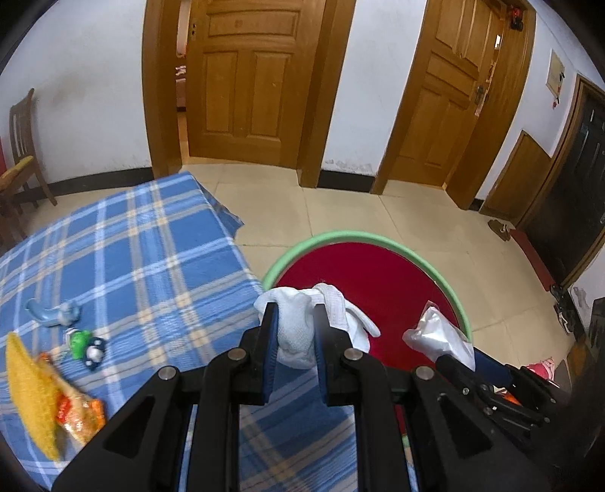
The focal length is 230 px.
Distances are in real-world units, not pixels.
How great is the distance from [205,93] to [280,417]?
1.58 metres

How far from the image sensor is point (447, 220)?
1.39m

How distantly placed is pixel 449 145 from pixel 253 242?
164.9 cm

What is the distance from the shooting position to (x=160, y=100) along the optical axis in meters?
0.85

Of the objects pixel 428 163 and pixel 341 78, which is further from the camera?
pixel 428 163

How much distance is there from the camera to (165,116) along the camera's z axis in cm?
95.8

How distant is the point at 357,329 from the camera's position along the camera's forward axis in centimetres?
13.4

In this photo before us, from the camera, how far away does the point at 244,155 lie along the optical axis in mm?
1415

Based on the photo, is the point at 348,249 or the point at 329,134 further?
the point at 329,134

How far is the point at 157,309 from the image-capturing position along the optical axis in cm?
16.4

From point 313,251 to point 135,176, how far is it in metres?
1.40

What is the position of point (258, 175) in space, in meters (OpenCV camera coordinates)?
(-0.253, -0.462, 1.368)

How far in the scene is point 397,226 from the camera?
1229 mm

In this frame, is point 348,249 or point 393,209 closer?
point 348,249

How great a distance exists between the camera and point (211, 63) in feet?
3.19

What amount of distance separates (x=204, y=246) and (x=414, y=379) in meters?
0.21

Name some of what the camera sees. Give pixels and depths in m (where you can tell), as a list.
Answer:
- white cloth glove (298,332): 0.110 m
- green toy (85,344)
- blue plaid cloth (124,246): 0.200 m
- blue toy (53,312)

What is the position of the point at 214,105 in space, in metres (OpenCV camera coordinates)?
(-0.536, -0.907, 1.180)
